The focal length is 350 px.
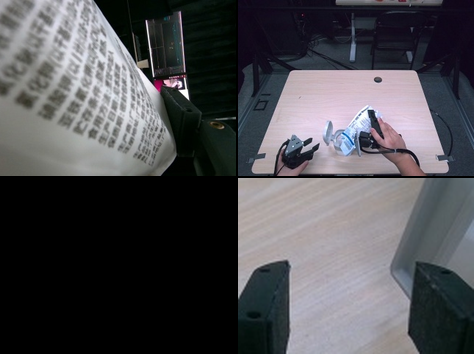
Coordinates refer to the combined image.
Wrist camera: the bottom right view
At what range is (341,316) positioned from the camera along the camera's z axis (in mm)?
172

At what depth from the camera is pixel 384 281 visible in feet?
0.621

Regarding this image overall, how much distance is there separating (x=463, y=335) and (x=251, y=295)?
51 millimetres

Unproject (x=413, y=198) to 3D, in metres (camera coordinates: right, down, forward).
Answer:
(0.037, -0.045, 0.237)

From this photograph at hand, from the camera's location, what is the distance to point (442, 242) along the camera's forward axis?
136 mm

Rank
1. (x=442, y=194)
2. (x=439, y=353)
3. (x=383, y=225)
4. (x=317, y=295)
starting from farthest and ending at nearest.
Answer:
1. (x=383, y=225)
2. (x=317, y=295)
3. (x=442, y=194)
4. (x=439, y=353)

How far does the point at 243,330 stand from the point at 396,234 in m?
0.150

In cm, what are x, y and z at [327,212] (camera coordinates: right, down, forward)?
(-1.8, -3.3, 21.9)

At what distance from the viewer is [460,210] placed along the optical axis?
125mm

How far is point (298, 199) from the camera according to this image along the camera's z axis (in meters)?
0.223

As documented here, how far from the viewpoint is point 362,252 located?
201mm

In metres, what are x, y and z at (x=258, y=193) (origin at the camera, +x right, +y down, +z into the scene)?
(-0.063, -0.047, 0.223)

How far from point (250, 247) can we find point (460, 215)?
11.8 cm

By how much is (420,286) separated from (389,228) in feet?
0.369

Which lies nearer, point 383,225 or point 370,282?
point 370,282

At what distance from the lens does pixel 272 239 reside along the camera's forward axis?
0.199 m

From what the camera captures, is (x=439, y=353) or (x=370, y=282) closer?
(x=439, y=353)

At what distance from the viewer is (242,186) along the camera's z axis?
0.226m

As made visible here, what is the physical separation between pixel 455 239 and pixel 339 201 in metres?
0.111

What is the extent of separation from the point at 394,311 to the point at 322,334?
0.039 m

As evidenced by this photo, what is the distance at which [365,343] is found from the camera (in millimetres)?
164

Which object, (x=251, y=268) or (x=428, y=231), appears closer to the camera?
(x=428, y=231)

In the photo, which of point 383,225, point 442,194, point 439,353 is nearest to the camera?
point 439,353
